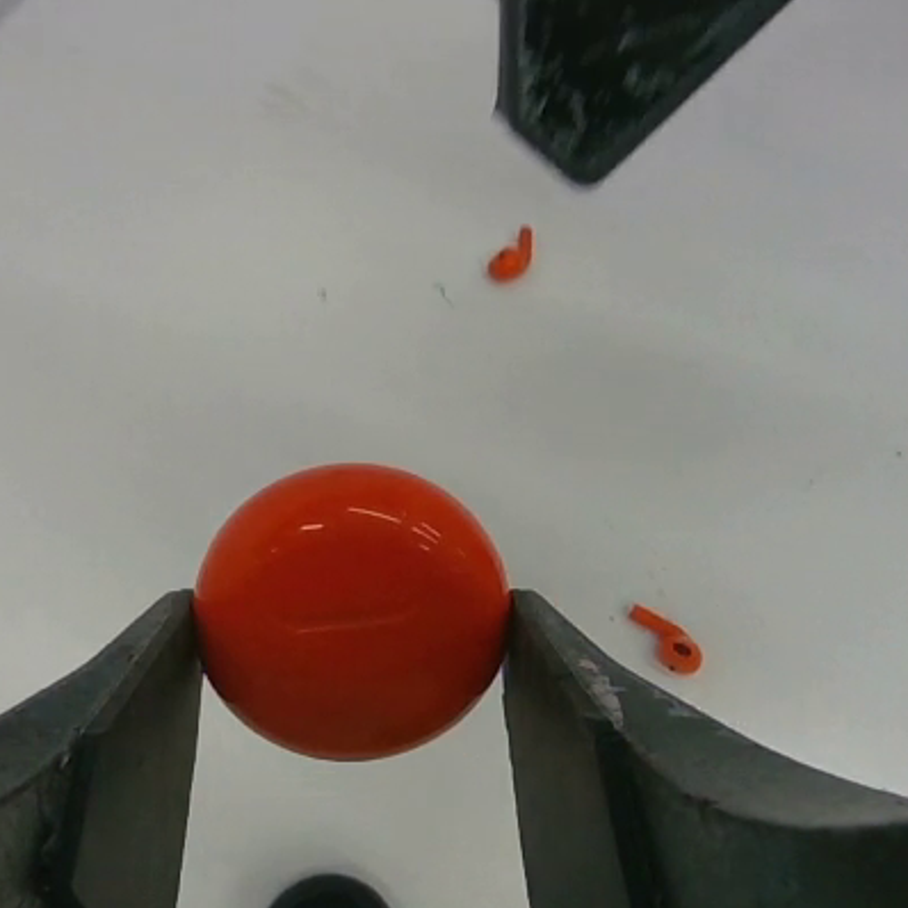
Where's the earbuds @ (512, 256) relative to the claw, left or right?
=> right
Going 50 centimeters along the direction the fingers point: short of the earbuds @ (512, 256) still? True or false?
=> false
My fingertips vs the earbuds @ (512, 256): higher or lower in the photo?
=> lower
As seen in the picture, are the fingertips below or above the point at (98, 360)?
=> below
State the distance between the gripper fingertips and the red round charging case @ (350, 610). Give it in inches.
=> 0.8 inches
